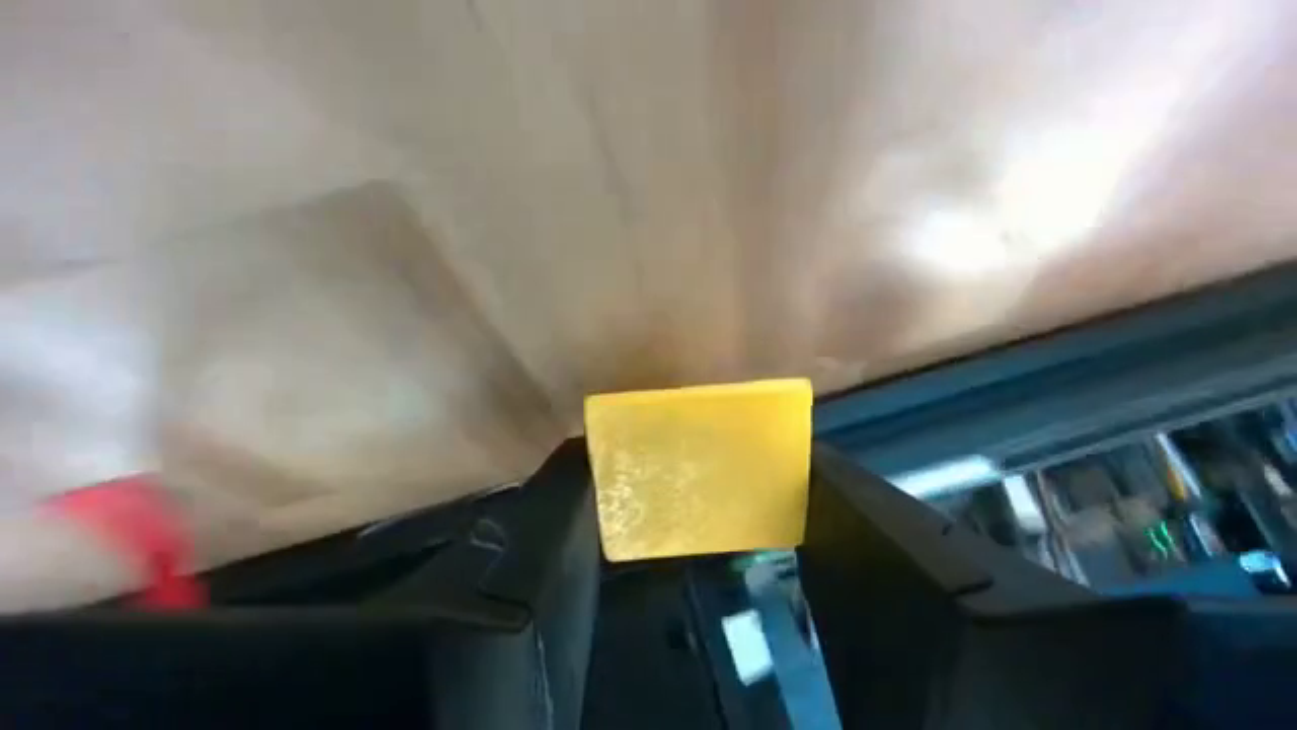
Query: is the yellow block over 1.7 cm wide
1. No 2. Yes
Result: 2.
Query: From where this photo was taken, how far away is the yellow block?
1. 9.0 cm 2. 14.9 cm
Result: 1.
